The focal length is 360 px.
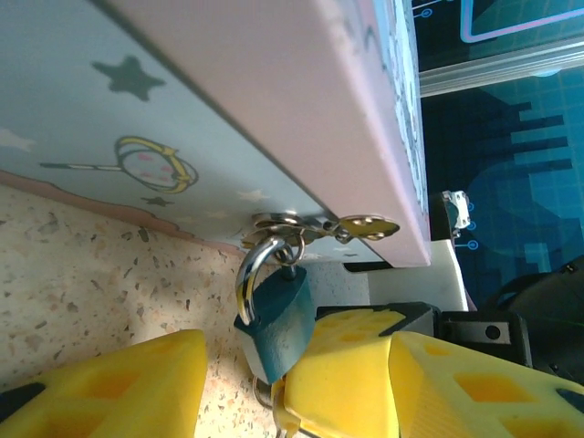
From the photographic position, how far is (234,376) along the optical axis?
0.14m

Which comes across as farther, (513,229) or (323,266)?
(513,229)

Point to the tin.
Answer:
[137,109]

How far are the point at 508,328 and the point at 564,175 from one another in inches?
24.66

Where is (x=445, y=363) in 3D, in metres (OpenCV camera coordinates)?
(0.031, 0.029, 0.071)

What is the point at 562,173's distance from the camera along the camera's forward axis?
24.56 inches

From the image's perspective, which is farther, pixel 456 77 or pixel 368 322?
pixel 456 77

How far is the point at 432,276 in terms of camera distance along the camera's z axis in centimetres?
18.2

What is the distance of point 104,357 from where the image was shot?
7.4cm

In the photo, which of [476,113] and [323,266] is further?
[476,113]

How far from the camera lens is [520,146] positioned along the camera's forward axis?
662mm

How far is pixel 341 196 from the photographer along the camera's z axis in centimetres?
7.0

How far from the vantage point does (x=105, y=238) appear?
0.09 metres

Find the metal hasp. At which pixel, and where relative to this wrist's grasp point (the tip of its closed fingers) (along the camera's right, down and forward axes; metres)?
[292, 224], offset (-0.001, -0.033, -0.007)

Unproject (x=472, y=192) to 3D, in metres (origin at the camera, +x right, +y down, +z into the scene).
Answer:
(0.346, -0.049, 0.677)

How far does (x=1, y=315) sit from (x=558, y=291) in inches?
9.49

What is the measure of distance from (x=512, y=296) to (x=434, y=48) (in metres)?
0.61

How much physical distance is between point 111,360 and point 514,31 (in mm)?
794

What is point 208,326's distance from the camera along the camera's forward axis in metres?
0.13

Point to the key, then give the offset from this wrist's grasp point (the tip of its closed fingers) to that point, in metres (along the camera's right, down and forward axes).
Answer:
(276, 406), offset (-0.006, 0.024, 0.017)

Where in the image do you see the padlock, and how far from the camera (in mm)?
[278,324], 91 mm
